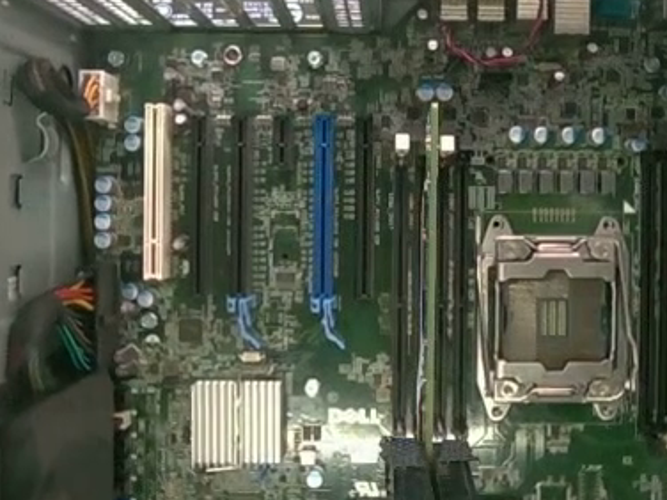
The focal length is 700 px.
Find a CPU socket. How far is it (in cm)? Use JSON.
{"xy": [554, 321], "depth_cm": 35.1}
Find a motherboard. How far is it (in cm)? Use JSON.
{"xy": [376, 238], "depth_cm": 35.3}
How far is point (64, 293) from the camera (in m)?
0.31
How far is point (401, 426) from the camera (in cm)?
35.1
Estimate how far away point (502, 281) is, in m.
0.35
